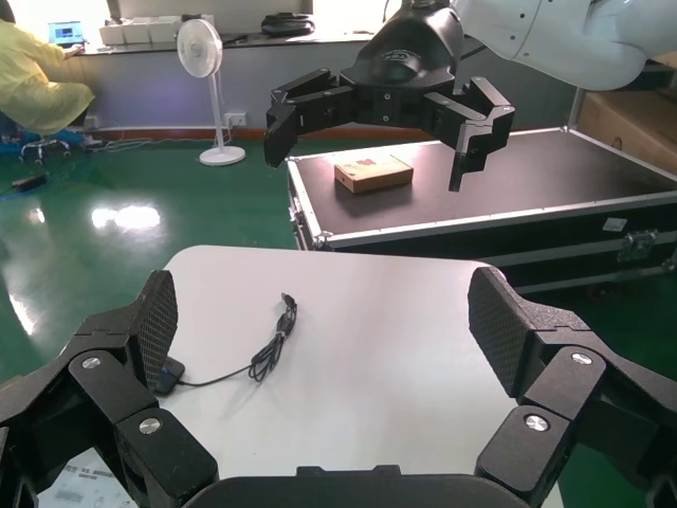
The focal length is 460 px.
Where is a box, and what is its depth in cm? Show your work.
Pixel: (373, 174)
Opposite edges: (337, 179), (412, 167)
Size in the image = sqrt((412 - 337)**2 + (179 - 167)**2) = 76 px
Real size ~ 28.6 cm
Distance = focal length * real size / size in the image = 460 * 28.6 / 76 = 173.1 cm
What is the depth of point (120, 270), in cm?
221.3
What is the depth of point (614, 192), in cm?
167.9
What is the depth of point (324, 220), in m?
1.494
